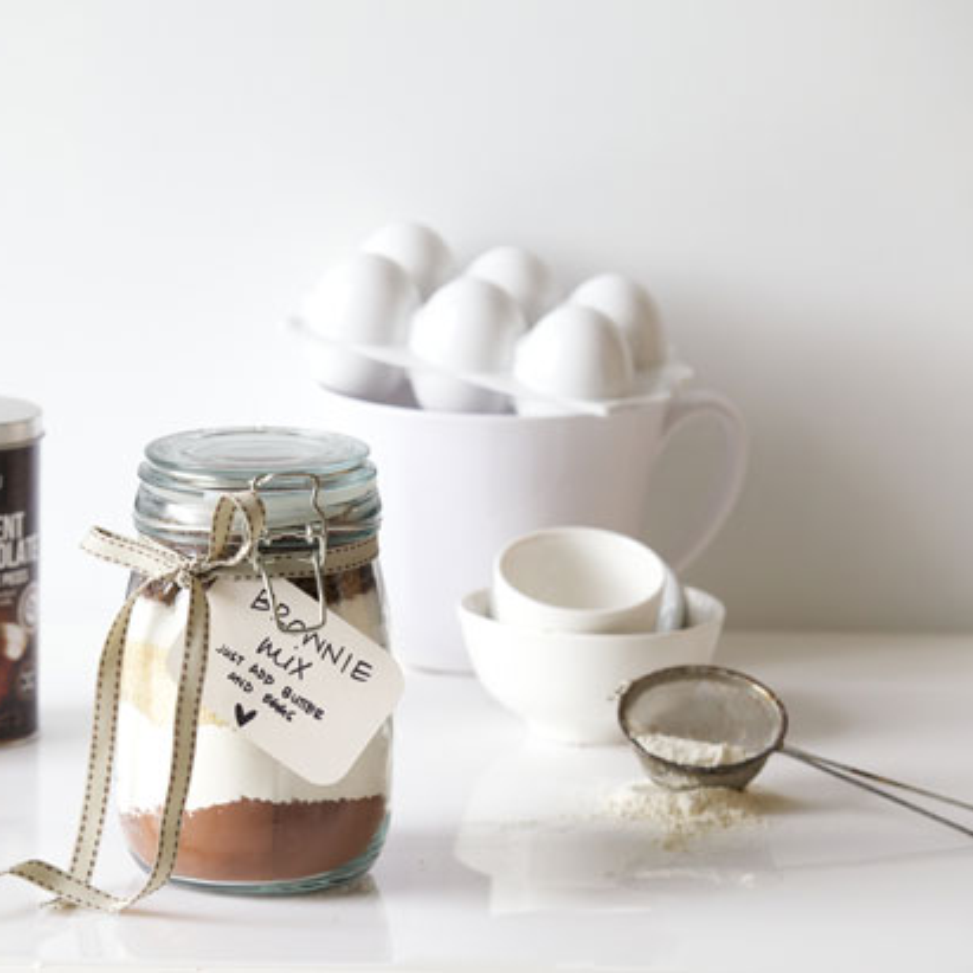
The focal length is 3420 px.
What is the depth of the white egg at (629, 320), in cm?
151.3
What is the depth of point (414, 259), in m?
1.52
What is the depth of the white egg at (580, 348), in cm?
146.3
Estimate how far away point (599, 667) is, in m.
1.41
